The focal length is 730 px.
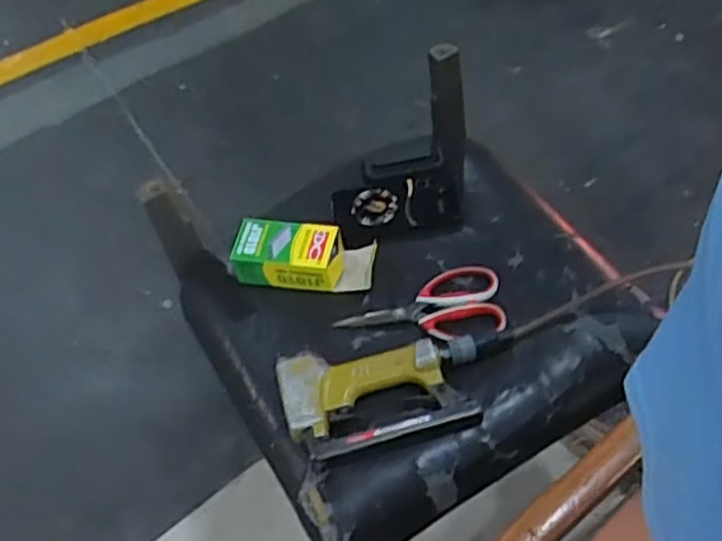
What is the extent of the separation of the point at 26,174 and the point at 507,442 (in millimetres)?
1305

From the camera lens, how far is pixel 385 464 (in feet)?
2.378

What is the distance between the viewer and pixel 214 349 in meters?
0.900

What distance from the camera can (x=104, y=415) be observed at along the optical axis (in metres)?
1.426

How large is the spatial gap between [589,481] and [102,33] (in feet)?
5.968

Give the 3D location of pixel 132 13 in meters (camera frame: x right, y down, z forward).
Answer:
(-0.608, -0.686, 1.961)

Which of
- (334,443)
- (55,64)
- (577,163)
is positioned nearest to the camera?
(334,443)

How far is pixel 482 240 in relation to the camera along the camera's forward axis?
0.858 m

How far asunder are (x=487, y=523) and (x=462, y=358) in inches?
17.15

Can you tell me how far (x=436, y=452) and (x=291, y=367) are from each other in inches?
6.80

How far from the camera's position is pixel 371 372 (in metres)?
0.760

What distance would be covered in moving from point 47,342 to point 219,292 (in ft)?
2.362

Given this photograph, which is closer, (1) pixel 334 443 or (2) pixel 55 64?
(1) pixel 334 443

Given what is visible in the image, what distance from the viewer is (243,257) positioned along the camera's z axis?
857 mm

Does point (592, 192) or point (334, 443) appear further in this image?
point (592, 192)

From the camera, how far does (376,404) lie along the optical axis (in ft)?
2.456

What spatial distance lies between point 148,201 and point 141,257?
650mm

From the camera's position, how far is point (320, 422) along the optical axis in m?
0.734

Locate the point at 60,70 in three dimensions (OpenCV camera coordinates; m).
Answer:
(-0.825, -0.550, 2.026)

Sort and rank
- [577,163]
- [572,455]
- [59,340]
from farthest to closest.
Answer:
[577,163] > [59,340] > [572,455]

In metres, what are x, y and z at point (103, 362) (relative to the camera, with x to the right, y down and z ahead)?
(-0.500, 0.179, 1.433)

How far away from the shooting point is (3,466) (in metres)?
1.396

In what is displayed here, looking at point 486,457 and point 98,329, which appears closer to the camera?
point 486,457
